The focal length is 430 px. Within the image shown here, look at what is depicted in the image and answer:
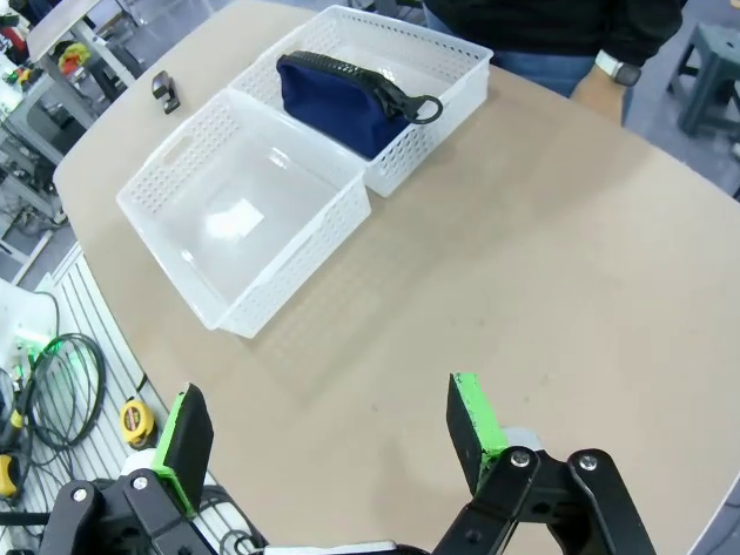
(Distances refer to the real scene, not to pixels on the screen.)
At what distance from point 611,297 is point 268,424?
0.360 m

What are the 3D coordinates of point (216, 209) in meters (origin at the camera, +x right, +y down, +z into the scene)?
(-0.201, -0.091, 0.535)

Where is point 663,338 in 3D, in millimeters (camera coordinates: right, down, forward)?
(274, 54, 333)

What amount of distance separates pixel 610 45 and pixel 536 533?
0.553 metres

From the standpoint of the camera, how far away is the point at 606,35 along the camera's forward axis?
1.382ft

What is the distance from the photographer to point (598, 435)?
323 mm

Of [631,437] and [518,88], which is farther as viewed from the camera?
[518,88]

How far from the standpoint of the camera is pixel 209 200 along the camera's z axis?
54.6cm

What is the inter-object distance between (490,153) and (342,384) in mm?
303

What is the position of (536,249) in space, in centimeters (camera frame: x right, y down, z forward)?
(16.6, -2.9, 40.5)

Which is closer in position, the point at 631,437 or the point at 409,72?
the point at 631,437

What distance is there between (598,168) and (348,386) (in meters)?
0.353

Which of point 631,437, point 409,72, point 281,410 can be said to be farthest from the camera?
point 409,72

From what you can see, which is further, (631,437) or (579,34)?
(579,34)

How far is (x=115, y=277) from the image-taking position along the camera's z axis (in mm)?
559

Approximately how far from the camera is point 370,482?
358 millimetres

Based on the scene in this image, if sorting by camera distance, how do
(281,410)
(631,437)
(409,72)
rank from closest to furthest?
(631,437), (281,410), (409,72)

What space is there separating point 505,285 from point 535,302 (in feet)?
0.109

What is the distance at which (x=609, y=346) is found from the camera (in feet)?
1.144

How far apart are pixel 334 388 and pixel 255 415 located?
0.090 m

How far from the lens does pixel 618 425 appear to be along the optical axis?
0.320m

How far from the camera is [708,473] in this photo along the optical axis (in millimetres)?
259

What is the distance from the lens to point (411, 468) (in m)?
0.354
